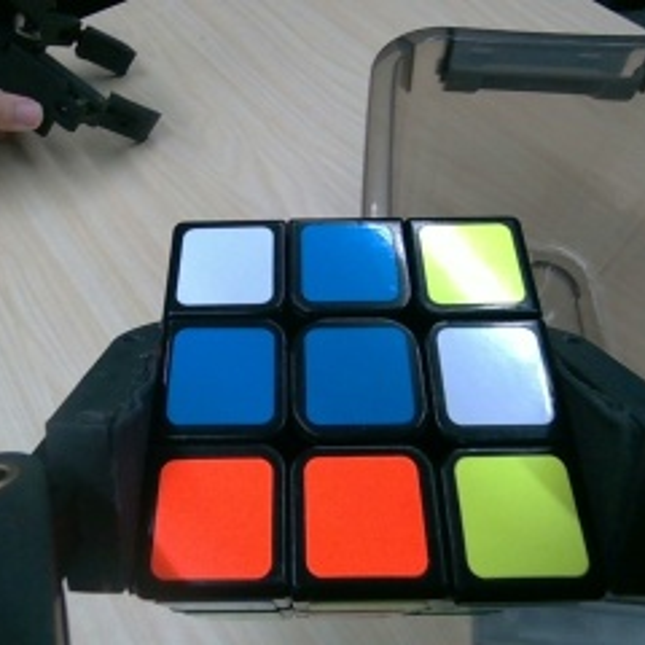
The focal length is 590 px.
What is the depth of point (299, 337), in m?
0.089
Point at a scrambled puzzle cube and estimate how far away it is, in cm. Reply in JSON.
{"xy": [358, 404], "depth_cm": 8.3}
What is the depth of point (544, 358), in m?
0.085
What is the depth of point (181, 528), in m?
0.075
